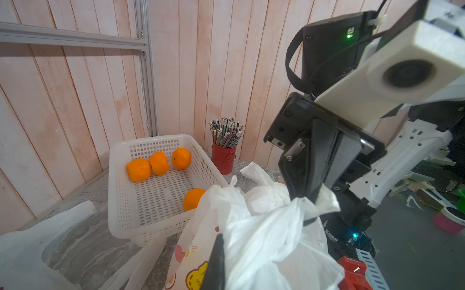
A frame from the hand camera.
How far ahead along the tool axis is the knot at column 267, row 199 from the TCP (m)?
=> 0.177
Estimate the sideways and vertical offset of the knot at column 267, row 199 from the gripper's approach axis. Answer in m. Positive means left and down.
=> -0.077, 0.138
